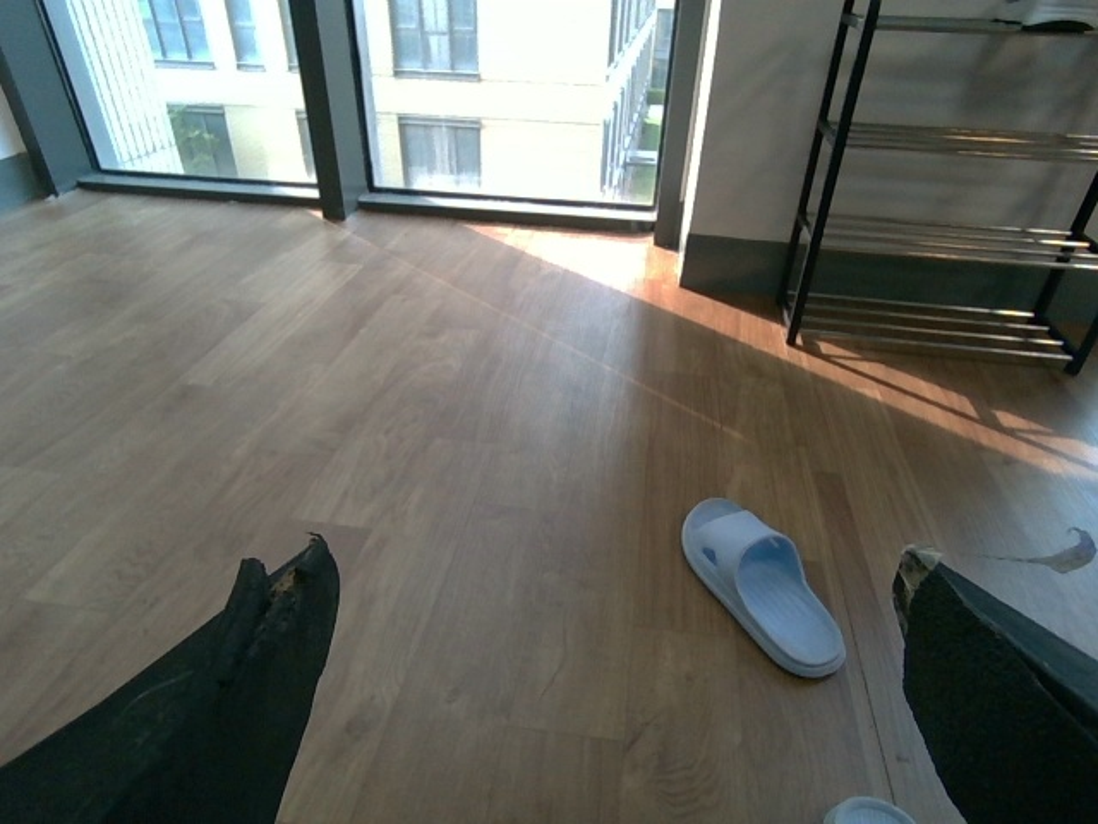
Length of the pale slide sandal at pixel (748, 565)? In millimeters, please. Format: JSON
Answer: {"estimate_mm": 225}
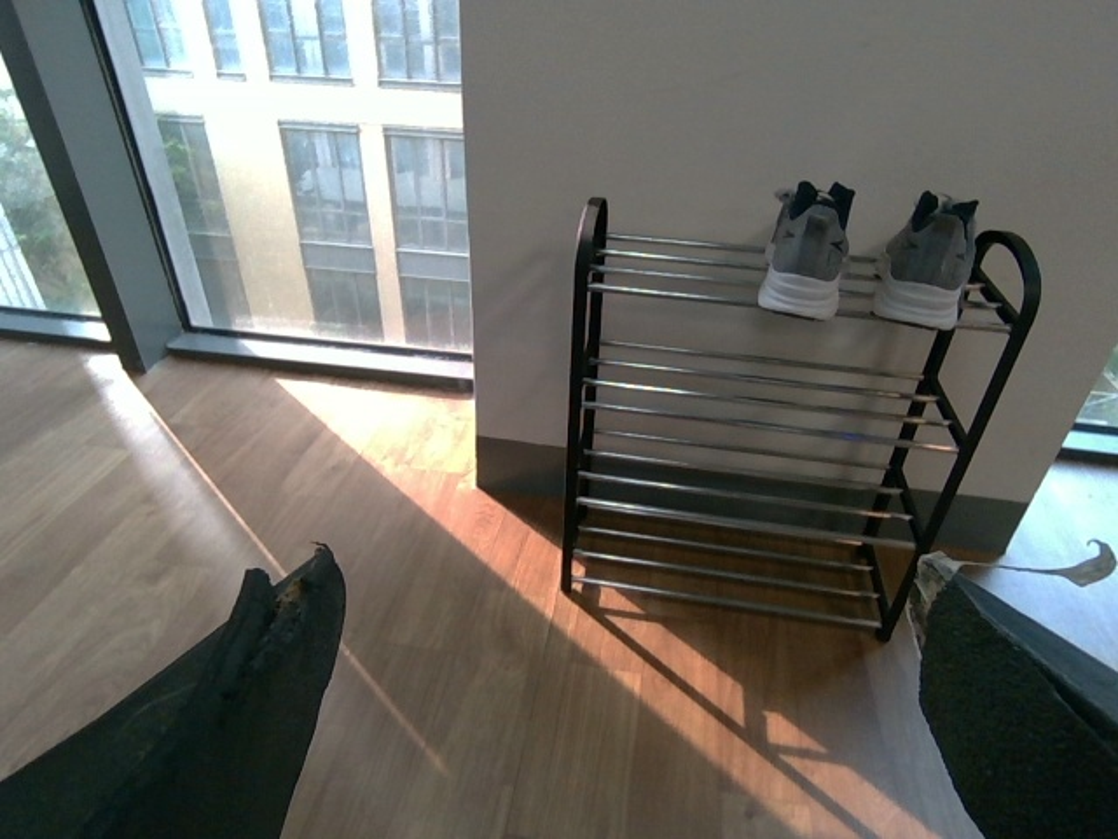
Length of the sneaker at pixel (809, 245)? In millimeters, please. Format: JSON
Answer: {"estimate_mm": 124}
